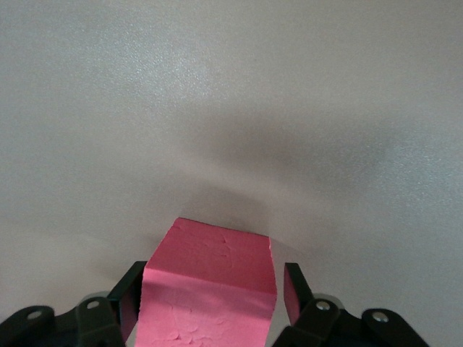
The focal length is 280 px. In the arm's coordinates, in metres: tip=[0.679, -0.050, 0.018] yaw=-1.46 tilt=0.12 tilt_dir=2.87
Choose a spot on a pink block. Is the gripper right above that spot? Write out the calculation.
Pink block: pixel (210, 288)
Where the gripper would land: (216, 282)
Gap right in the picture: about 0.002 m
Gap up in the picture: about 0.019 m (measured parallel to the ground, though from here the point appears below the landing spot)
Picture right, in the arm's axes = (cos(yaw), sin(yaw)) = (cos(-1.46), sin(-1.46)) = (0.111, -0.994)
Picture up, in the arm's axes = (-sin(yaw), cos(yaw)) = (0.994, 0.111)
Move = gap right * picture right + gap up * picture up = 0.002 * (0.111, -0.994) + 0.019 * (0.994, 0.111) = (0.019, 0.000) m
Target = tip + move = (0.679, -0.050) + (0.019, 0.000) = (0.698, -0.050) m
Distance to move = sqrt(0.019^2 + 0.000^2) = 0.019 m
Lined up (within 0.02 m)? 0.019 < 0.02, so yes
